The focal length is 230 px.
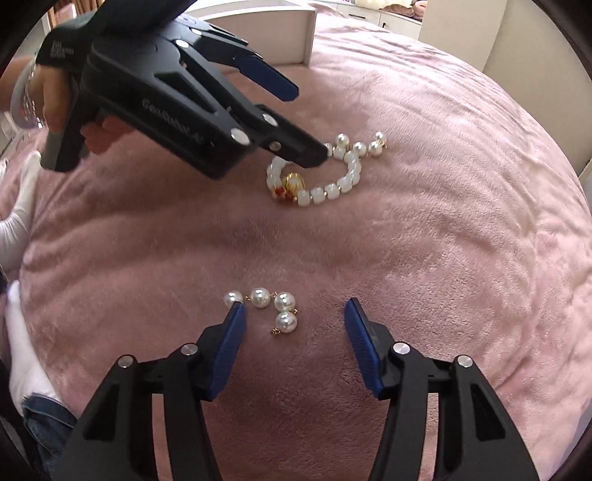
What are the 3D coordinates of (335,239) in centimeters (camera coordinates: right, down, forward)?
(2.4, -0.4, 13.9)

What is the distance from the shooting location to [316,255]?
0.136 meters

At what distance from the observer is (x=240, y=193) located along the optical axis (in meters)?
0.160

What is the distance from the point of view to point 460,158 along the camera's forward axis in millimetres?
163

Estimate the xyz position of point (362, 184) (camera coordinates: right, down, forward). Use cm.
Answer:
(4.8, -4.5, 15.6)

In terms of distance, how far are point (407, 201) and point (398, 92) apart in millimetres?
179

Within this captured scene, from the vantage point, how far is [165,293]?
0.432 feet

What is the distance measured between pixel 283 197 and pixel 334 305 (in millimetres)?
80

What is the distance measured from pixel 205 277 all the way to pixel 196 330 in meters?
0.034

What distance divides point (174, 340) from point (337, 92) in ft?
0.902

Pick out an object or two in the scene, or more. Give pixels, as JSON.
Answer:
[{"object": "bracelet", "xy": [326, 184]}, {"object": "box", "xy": [296, 33]}]

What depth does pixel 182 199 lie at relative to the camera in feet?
0.527

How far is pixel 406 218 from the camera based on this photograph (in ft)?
0.460

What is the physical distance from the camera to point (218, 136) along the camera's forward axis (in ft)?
0.215

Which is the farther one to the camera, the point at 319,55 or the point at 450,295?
the point at 319,55

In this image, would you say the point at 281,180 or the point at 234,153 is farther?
the point at 281,180

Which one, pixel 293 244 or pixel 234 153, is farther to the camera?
pixel 293 244

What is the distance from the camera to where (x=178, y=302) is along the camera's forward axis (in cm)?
12.9
